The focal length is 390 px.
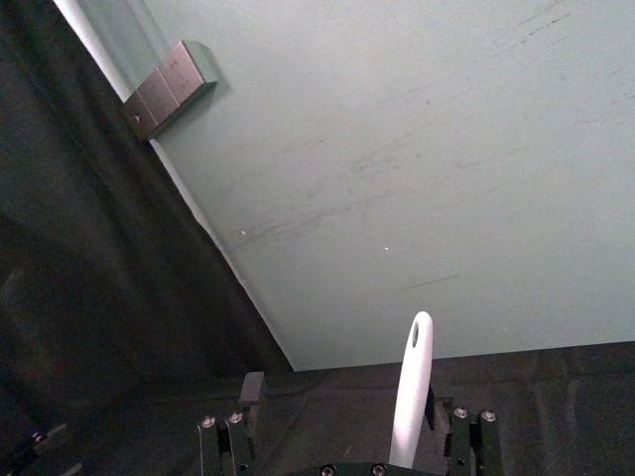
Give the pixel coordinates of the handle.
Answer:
(412, 402)

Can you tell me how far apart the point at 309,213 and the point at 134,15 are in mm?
544

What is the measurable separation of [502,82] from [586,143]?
0.466ft

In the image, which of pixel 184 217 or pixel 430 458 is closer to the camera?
pixel 430 458

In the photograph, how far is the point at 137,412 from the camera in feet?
2.365

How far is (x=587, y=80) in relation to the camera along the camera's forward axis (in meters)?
0.505

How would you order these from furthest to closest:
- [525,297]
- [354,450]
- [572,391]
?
[525,297] → [354,450] → [572,391]

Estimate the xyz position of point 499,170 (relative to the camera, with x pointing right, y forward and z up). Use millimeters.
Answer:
(282, 600, 107)

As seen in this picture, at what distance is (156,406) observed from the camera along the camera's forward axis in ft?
2.295

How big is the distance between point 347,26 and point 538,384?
0.561 metres

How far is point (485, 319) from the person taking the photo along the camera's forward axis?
71.9 cm

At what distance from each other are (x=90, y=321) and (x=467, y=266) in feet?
2.569

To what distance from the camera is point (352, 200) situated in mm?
745

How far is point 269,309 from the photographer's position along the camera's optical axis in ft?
3.250

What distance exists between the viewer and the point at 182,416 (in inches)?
23.98

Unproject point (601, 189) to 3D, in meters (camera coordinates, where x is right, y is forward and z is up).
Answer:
(0.404, 0.549, 0.070)

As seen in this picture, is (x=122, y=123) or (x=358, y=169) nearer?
(x=358, y=169)

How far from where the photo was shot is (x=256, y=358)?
976 millimetres
